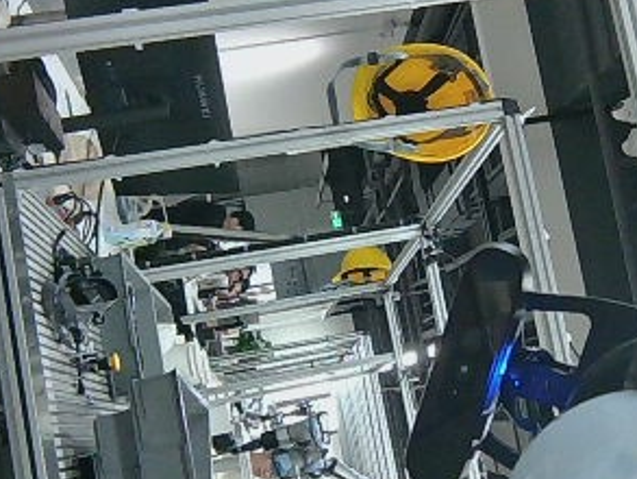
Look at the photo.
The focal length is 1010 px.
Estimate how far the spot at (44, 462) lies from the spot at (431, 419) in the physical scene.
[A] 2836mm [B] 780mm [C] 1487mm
[C] 1487mm
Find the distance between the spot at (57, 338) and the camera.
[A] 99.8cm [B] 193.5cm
[B] 193.5cm
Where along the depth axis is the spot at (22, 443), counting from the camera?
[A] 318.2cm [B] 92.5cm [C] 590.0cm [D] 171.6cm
[D] 171.6cm
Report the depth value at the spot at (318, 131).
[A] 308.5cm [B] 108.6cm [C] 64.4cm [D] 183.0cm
[D] 183.0cm
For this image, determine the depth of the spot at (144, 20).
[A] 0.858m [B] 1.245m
[B] 1.245m
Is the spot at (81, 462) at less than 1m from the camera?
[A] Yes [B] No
[B] No
